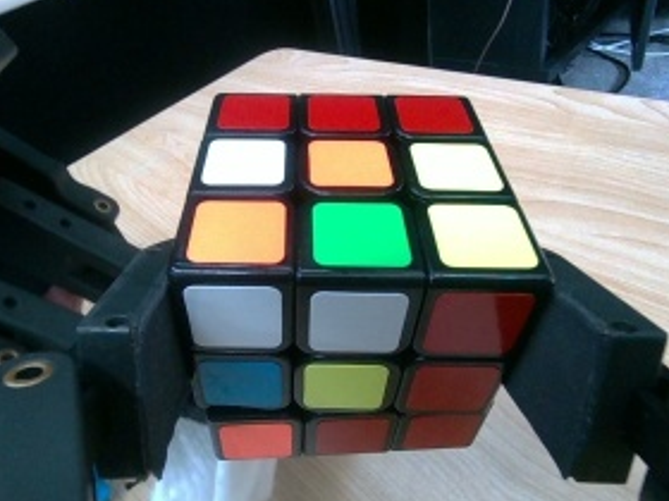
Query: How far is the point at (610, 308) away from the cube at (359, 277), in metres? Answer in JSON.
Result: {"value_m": 0.034}
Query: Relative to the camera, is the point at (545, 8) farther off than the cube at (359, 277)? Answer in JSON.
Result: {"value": true}
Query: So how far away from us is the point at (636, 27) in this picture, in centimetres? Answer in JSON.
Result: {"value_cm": 136.6}
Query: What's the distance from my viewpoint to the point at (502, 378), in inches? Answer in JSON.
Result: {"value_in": 3.6}
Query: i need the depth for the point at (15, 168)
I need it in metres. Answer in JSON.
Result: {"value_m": 0.134}
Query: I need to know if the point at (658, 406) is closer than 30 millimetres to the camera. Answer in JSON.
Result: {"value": false}
